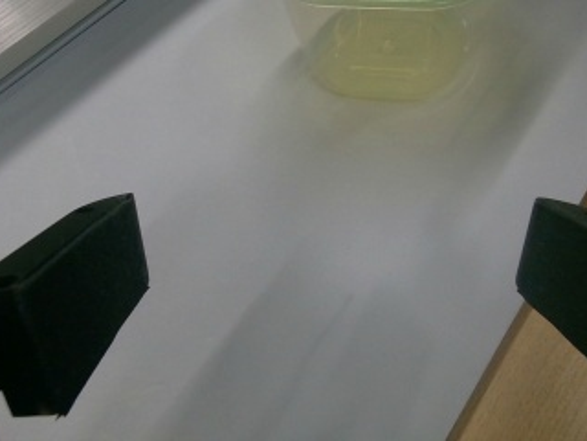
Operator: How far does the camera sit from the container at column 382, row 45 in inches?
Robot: 7.3 inches
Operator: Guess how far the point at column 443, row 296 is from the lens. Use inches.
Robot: 5.0 inches
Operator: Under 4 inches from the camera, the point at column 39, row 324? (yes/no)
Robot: yes
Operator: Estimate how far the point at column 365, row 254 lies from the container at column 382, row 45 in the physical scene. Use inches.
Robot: 4.2 inches
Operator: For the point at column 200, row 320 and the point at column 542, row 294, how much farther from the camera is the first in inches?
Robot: 2.3 inches
